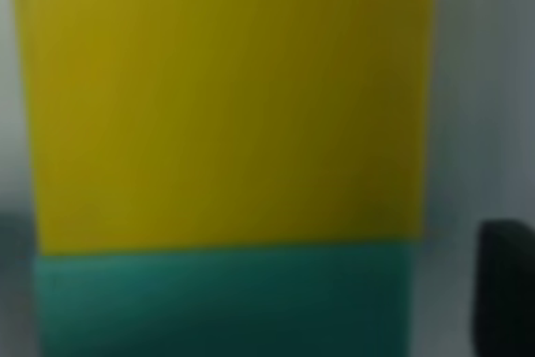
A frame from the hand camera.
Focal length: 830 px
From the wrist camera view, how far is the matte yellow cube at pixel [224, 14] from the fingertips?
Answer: 5.0 centimetres
